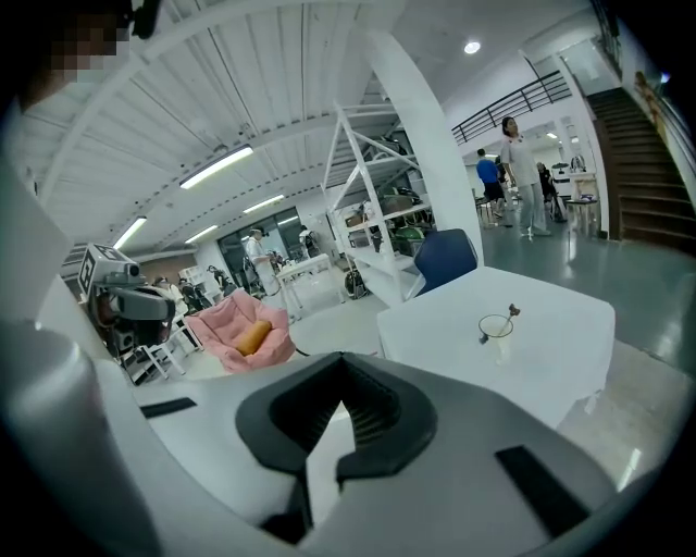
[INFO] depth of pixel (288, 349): 127.1 centimetres
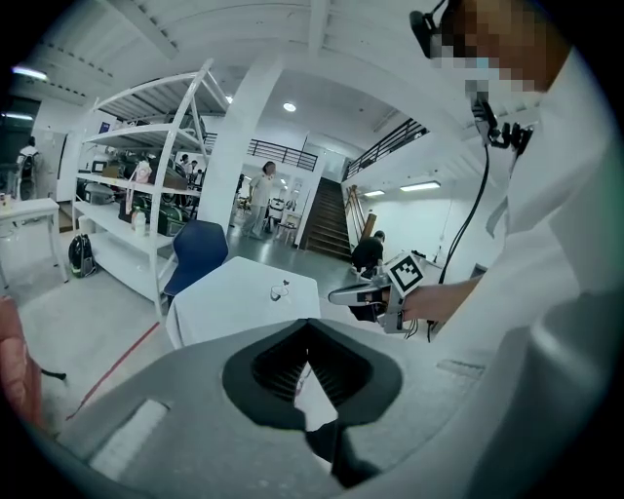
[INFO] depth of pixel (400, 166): 289.9 centimetres
